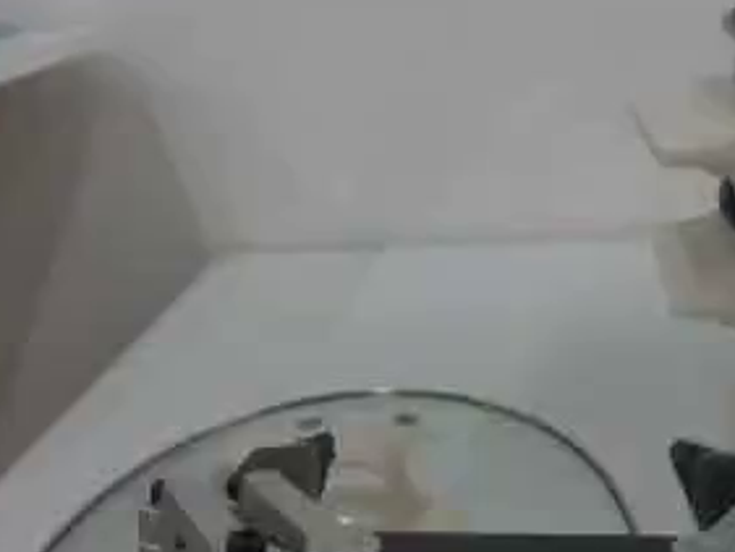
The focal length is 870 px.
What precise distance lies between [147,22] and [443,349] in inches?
15.30

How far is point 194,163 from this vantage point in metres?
0.79

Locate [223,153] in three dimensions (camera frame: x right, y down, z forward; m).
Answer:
(-0.124, -0.109, 0.776)

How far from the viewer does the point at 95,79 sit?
77.6 cm

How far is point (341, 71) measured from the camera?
71.9 cm

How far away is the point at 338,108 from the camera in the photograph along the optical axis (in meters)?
0.73

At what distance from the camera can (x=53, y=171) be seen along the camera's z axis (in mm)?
823

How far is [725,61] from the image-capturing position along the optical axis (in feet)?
2.09

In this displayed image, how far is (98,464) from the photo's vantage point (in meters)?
0.52

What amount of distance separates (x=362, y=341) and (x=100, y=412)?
174 mm

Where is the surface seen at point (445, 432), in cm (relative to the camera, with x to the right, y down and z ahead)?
(4.5, 8.7, 48.5)

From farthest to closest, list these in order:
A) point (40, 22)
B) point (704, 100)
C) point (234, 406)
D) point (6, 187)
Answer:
point (6, 187), point (40, 22), point (234, 406), point (704, 100)

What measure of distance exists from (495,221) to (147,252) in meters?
0.33

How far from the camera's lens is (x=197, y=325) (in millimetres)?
674

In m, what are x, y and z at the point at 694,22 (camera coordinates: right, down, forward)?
(0.251, -0.194, 0.630)

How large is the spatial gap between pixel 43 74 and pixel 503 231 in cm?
42.6

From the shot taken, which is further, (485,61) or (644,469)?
(485,61)

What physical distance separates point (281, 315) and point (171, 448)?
0.563ft

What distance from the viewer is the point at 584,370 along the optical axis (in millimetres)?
527

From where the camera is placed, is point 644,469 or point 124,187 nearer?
point 644,469

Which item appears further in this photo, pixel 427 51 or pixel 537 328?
pixel 427 51

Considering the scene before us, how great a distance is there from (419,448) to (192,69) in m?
0.42

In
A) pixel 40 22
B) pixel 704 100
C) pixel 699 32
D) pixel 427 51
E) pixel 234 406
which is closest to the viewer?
pixel 704 100
